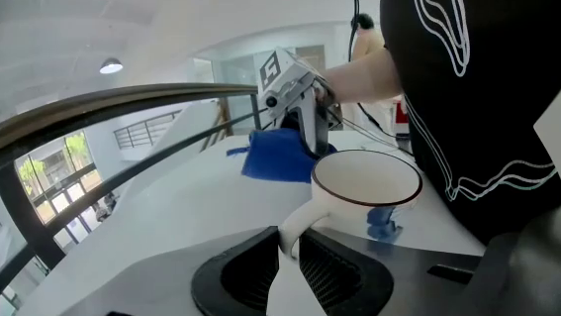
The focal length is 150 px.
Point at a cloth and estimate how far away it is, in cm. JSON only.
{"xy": [278, 156], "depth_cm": 13.5}
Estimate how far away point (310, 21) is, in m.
2.119
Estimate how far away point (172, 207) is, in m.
0.225
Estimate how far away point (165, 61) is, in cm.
270.4
